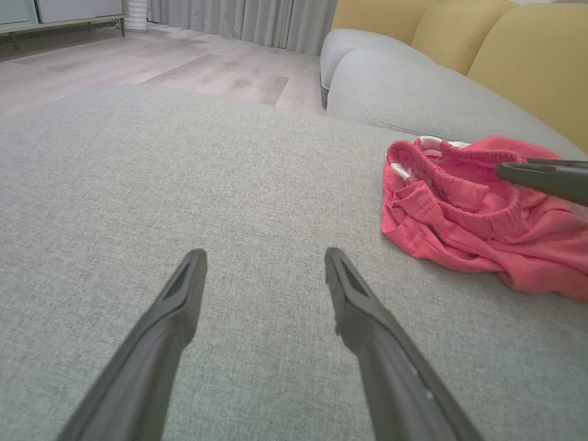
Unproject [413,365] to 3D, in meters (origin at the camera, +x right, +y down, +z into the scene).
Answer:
(0.025, 0.031, 0.064)

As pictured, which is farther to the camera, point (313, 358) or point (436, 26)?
point (436, 26)

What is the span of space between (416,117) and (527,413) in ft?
1.955

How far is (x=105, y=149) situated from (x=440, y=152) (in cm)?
27.6

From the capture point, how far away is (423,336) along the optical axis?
0.543ft

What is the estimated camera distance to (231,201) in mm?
216

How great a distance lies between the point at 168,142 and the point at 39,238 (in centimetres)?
14.1

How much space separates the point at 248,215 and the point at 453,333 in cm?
14.2

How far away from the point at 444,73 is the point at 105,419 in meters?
1.337

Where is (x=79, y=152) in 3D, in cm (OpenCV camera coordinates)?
(-17.9, -5.7, 23.4)

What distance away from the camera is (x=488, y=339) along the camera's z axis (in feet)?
0.565

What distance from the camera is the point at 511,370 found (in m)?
0.162

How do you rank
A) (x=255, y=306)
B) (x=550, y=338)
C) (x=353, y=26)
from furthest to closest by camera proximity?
(x=353, y=26), (x=550, y=338), (x=255, y=306)

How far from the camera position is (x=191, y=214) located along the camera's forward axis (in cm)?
19.9

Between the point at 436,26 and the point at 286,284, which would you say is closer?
the point at 286,284

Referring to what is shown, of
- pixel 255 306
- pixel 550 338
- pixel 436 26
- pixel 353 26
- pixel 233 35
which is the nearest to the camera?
pixel 255 306

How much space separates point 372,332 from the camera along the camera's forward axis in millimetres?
74

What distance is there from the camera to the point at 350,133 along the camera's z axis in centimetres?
37.2

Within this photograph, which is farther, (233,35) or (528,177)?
(233,35)

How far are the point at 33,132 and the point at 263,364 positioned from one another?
0.299 metres

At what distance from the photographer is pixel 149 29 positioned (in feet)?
9.615

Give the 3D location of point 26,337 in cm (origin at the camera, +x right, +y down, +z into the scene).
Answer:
(-12.6, 5.5, 12.4)

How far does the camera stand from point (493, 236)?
19.6 centimetres
